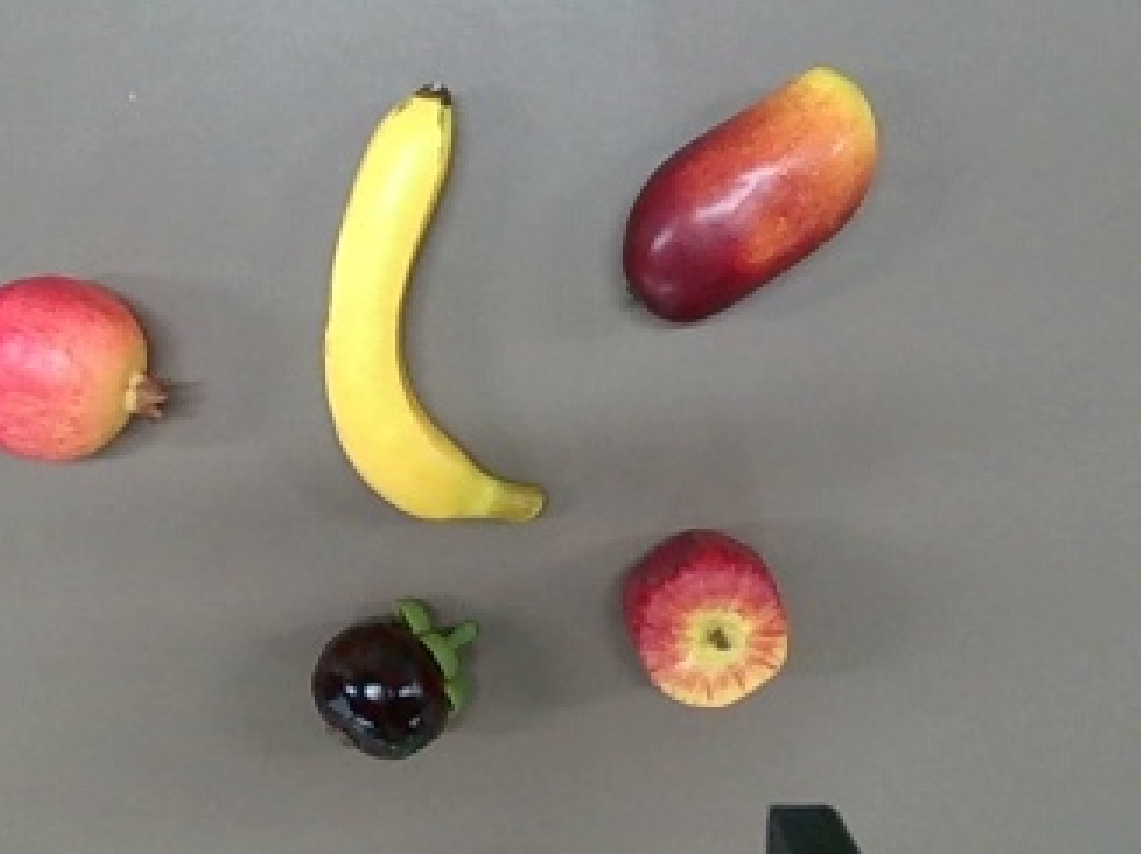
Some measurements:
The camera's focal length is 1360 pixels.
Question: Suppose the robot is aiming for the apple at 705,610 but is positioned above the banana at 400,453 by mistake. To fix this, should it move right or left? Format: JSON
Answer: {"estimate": "right"}

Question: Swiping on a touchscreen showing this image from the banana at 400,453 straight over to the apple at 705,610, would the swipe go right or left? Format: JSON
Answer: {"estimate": "right"}

